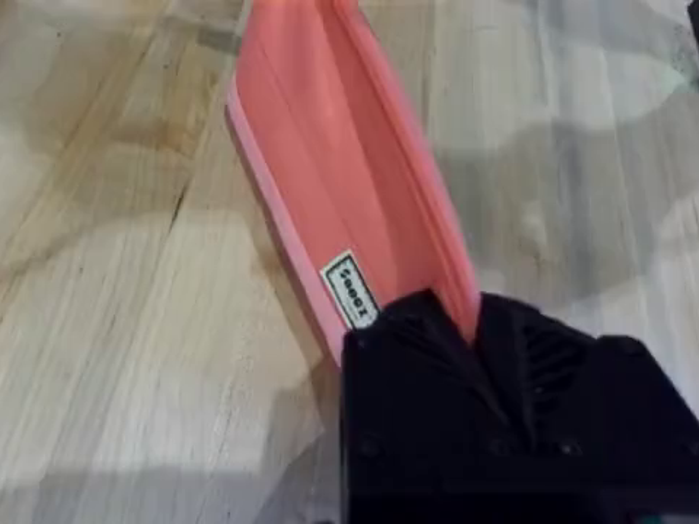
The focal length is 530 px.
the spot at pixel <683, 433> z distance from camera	135 millimetres
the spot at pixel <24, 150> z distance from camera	273 millimetres
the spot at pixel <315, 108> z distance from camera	217 millimetres
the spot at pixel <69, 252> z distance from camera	255 millimetres
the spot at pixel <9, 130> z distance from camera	276 millimetres
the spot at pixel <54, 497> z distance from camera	208 millimetres
